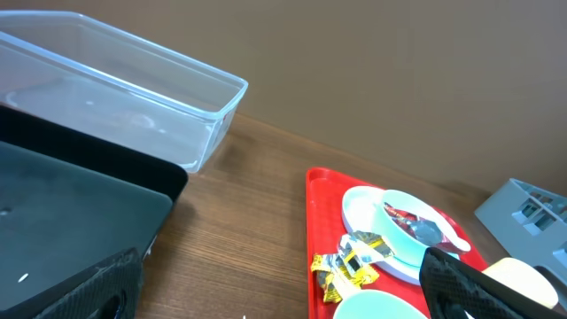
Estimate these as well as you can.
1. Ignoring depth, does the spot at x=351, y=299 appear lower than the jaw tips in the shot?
Yes.
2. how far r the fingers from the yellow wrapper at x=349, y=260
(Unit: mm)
233 millimeters away.
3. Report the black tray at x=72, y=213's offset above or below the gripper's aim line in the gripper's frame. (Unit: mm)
The up/down offset of the black tray at x=72, y=213 from the tool axis, in the gripper's own frame, is 92 millimeters down.
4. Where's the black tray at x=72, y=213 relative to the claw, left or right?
Going by the photo, left.
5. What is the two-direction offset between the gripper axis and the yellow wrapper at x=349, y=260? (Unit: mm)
It's 70 millimeters to the right and 158 millimeters down in the gripper's frame.
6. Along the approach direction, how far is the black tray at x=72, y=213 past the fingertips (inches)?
Looks like 5.9 inches.
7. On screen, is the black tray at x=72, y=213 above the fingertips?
Yes.
